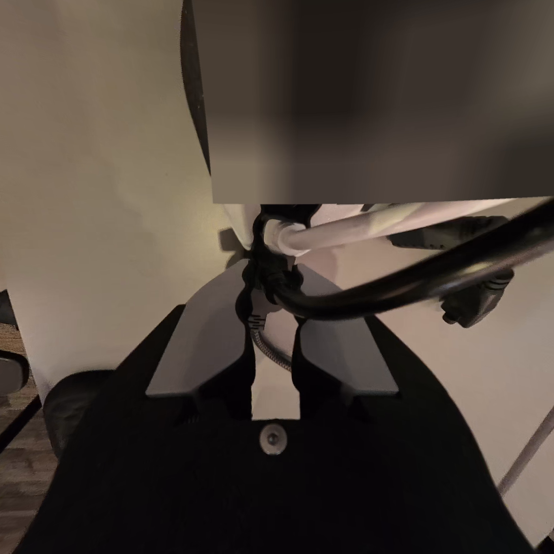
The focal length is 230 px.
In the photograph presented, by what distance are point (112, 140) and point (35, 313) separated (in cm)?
15.5

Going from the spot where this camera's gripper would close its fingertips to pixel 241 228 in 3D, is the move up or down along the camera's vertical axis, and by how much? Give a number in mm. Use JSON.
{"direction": "up", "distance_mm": 21}

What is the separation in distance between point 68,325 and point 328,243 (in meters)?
0.233

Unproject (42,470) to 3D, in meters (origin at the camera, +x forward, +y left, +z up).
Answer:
(1.190, 1.199, -0.989)

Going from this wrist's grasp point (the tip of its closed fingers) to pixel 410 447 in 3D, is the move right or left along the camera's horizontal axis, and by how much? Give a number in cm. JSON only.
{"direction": "right", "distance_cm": 2.9}

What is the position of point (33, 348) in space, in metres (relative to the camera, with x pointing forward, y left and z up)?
(0.202, 0.212, -0.062)

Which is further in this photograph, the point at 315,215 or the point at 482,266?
the point at 315,215

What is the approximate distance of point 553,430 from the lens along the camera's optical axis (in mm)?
309

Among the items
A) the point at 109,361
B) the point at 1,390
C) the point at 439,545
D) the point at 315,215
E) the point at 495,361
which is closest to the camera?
the point at 439,545

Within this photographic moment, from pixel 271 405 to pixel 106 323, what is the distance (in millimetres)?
179

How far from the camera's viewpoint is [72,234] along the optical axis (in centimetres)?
17.3

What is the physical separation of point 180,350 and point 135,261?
14.0 centimetres

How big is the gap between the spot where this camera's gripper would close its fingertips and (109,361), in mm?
187

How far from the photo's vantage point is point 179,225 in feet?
0.582

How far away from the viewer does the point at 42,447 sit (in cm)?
113.5

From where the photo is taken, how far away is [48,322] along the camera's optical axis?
19.5 centimetres

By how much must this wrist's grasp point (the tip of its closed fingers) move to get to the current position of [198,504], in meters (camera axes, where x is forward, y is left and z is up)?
(-0.104, 0.013, -0.047)

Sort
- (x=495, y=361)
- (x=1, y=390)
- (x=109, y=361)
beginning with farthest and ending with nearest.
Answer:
(x=1, y=390) > (x=495, y=361) > (x=109, y=361)

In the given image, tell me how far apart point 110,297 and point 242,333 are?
16.7 cm

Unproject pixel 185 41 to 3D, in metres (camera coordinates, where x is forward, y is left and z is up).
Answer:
(0.072, 0.029, 0.073)

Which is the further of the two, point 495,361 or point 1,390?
point 1,390

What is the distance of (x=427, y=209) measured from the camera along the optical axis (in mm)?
65

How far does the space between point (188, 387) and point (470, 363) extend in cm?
30.9

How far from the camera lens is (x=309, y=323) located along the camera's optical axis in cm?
8.6

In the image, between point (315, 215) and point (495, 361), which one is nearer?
point (315, 215)

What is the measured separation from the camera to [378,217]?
0.233 feet

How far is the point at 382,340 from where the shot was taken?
0.079 meters
